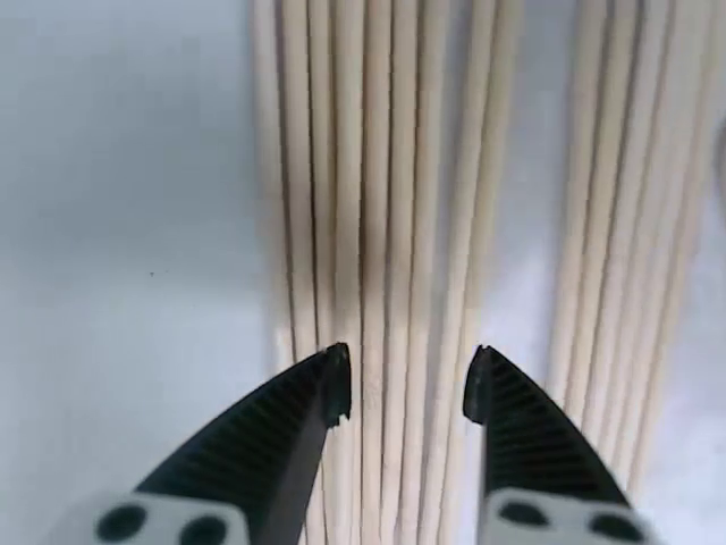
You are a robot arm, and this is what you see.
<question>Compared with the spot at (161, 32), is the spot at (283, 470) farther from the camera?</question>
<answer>no</answer>
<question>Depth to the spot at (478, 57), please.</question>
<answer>14.1cm</answer>
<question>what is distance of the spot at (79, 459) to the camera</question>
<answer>16.3cm</answer>
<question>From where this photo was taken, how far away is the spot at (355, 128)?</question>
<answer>14.2cm</answer>
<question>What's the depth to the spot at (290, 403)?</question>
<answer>10.5cm</answer>
